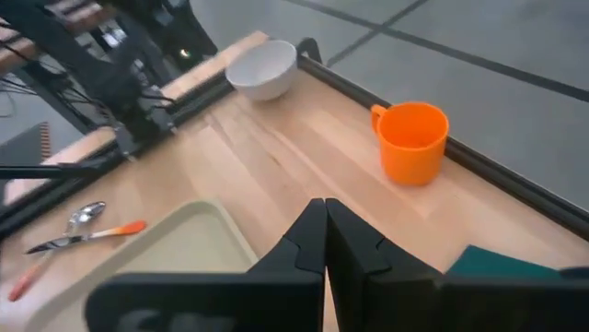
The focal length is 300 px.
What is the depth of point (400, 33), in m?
2.238
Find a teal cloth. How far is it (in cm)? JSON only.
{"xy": [479, 263], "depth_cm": 34.5}
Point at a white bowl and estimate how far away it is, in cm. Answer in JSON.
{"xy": [260, 73], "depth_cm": 66.1}
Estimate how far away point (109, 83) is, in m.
0.541
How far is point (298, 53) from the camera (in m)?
0.688
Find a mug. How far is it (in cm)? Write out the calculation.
Pixel: (409, 124)
Opposite edges: (409, 102), (409, 184)
Span in pixels = 184 - 102 = 82 px
Real span ≈ 11.6 cm
Distance = focal length · real span / span in pixels = 300 · 11.6 / 82 = 42.4 cm
